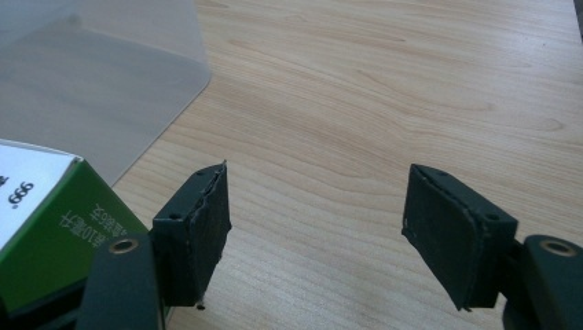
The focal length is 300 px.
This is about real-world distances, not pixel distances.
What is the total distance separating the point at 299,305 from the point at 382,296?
38mm

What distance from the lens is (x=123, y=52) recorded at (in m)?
0.154

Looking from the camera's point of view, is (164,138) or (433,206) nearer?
(433,206)

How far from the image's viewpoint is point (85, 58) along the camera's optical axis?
0.449 ft

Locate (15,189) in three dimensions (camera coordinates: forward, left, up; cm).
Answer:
(6.4, 5.9, -0.5)

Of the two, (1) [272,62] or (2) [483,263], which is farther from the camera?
(1) [272,62]

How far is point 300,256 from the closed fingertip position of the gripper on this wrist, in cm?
5.2

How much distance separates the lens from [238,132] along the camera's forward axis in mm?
198

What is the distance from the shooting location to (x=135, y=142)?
7.13 inches

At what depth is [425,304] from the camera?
0.133m

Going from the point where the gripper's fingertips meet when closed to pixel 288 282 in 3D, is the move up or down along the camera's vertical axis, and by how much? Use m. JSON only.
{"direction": "down", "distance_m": 0.049}

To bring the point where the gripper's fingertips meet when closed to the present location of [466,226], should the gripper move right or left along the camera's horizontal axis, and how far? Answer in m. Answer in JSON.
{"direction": "right", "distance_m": 0.032}

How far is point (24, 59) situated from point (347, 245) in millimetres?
158

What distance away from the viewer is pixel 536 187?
0.548ft

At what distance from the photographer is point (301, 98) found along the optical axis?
217 millimetres

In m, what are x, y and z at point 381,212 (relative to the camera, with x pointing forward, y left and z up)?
(0.161, -0.049, -0.026)

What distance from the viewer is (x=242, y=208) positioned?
164 millimetres

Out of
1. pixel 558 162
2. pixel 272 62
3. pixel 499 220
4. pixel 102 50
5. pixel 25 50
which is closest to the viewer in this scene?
pixel 499 220

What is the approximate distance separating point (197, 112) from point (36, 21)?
0.342ft

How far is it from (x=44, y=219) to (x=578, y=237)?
0.216 meters

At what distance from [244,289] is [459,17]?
30.4 centimetres

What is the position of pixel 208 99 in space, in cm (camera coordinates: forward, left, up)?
(21.9, 6.1, 4.8)

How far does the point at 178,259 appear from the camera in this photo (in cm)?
6.6

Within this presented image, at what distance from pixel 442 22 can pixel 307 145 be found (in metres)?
0.196

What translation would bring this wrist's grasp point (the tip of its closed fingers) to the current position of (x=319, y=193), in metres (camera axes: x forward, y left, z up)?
(0.056, -0.007, -0.010)

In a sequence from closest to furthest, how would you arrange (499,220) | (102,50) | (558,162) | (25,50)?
(499,220) < (25,50) < (102,50) < (558,162)

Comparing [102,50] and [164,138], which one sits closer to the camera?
[102,50]
